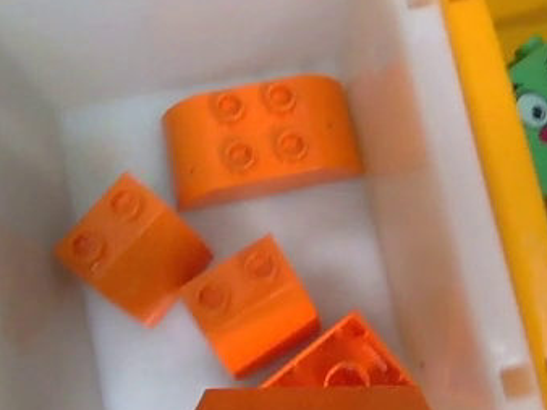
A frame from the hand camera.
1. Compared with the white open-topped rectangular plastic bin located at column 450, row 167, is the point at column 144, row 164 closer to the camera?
Nope.
